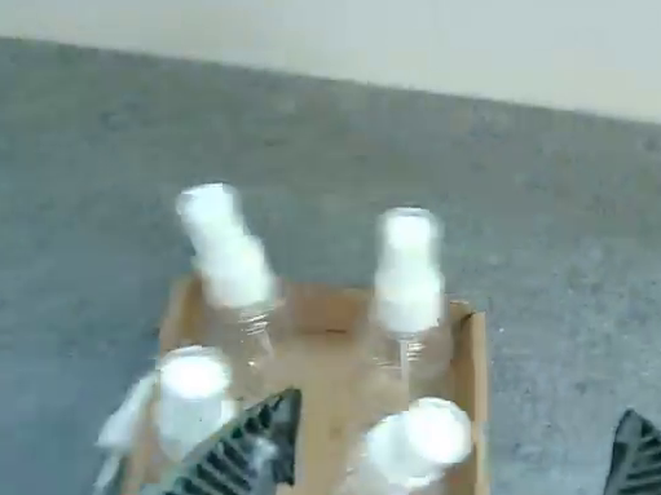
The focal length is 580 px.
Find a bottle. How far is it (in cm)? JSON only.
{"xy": [195, 406], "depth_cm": 16.0}
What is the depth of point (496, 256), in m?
0.351
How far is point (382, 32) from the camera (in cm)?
37.9
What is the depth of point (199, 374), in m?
0.158
